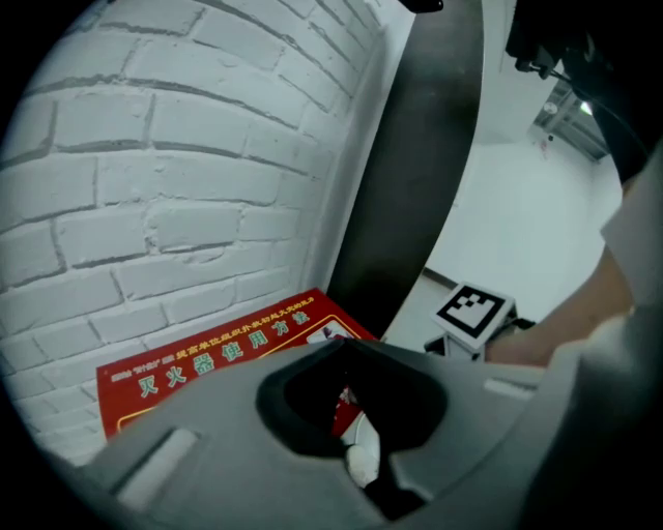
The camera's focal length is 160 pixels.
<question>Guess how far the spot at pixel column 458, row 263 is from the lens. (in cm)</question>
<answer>217.3 centimeters.</answer>
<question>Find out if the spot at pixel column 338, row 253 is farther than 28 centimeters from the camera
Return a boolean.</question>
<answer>True</answer>
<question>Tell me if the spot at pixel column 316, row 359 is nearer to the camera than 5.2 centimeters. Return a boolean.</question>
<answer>False</answer>
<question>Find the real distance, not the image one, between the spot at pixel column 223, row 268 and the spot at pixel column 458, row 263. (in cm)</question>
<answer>294.8 centimeters.</answer>
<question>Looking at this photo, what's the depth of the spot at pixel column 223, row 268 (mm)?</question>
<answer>204 millimeters.</answer>
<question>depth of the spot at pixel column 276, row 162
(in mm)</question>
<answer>199 millimeters.</answer>
